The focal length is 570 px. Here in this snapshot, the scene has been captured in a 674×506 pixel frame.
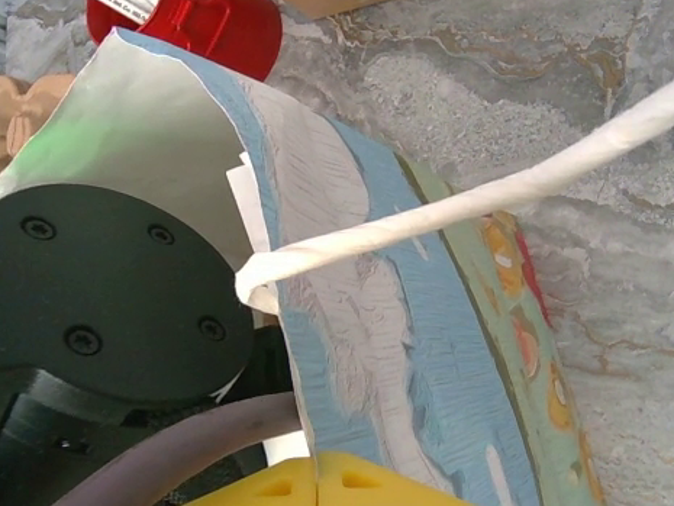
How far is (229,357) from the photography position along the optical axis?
0.369 feet

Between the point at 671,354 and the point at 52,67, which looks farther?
the point at 52,67

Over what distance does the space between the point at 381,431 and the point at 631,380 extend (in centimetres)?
22.9

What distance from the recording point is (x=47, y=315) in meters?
0.092

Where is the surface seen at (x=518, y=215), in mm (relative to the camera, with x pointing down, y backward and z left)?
(-22, -331, -104)

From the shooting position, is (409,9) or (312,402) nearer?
(312,402)

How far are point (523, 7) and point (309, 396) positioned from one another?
32.3 cm

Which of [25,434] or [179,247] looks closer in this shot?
[25,434]

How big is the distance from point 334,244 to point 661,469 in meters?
0.268

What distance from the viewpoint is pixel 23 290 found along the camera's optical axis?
0.093m

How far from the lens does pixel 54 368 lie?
0.281 ft

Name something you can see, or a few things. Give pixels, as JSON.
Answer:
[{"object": "string handle", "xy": [496, 189]}]

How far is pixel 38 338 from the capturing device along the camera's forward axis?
8.8cm

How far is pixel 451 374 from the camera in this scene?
14.1 centimetres

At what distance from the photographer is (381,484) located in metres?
0.078

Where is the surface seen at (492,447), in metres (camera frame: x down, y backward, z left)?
(0.050, -0.145, -0.040)

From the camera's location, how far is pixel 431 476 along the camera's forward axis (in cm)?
12.0

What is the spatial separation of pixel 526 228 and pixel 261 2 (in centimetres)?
27.1
